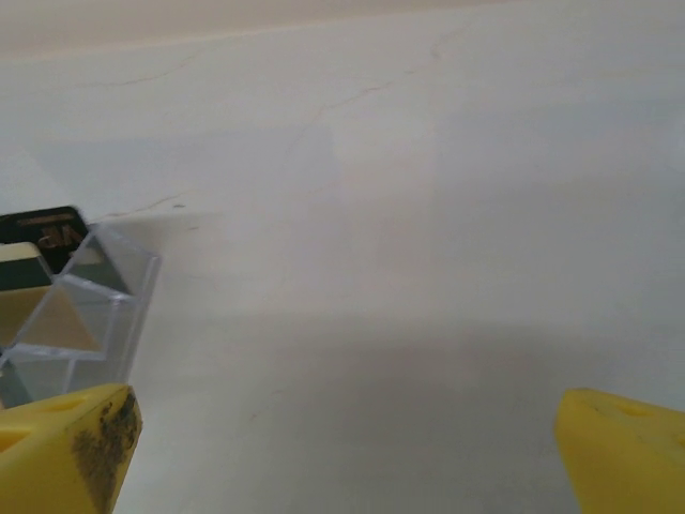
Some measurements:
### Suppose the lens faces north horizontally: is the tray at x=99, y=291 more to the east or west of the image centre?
west

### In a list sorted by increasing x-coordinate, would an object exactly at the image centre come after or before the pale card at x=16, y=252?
after

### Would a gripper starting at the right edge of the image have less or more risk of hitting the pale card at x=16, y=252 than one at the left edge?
less

